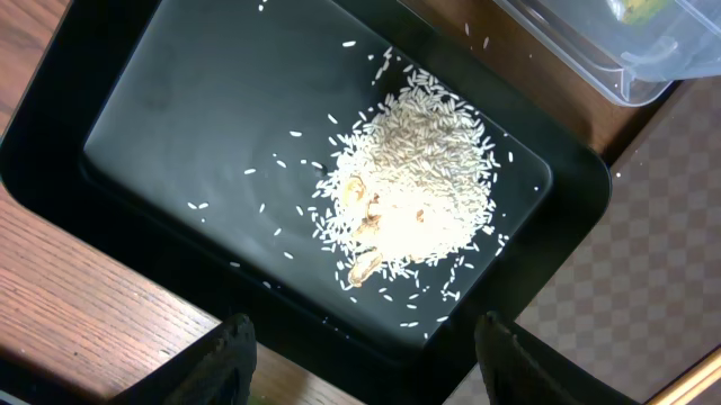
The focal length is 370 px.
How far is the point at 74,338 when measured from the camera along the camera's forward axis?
0.242 m

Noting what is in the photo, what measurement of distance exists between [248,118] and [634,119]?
0.232m

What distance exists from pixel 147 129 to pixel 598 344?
0.325 m

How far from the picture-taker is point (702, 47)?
17.5cm

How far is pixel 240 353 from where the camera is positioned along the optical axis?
0.092 m

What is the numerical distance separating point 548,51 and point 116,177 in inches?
10.47

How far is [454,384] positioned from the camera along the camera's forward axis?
21.3 cm

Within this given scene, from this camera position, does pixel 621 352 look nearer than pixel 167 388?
No

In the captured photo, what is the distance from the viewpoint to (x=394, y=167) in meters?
0.214

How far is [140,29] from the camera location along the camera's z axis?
199 mm

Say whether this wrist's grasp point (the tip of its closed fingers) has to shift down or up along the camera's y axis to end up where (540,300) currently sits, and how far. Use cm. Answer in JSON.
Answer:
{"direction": "down", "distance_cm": 3.2}

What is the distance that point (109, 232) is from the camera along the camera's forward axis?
0.666ft

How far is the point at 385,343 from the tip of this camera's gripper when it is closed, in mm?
165

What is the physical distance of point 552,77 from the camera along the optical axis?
0.214 m

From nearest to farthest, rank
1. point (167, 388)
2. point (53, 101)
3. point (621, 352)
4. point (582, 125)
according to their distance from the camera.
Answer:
point (167, 388) → point (53, 101) → point (582, 125) → point (621, 352)

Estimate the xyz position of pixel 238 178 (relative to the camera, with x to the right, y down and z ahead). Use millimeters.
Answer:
(-75, -15, 219)

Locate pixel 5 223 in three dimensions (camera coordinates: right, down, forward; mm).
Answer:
(-221, 13, 224)

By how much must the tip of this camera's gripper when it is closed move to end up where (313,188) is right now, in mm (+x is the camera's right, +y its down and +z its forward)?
(-29, -43, 126)

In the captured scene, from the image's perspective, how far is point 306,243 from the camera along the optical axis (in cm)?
22.9

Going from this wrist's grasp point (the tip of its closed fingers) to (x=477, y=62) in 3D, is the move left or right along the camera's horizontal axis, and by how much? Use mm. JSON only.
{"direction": "right", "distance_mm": 56}

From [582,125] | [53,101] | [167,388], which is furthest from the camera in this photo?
[582,125]

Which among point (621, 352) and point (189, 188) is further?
point (621, 352)

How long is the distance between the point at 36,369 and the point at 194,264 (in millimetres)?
143

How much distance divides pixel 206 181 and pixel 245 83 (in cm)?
6.2

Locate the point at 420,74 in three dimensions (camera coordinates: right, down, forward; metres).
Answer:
(0.033, -0.073, 0.209)

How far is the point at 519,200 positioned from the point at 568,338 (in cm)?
10.6

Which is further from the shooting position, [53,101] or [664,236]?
[664,236]
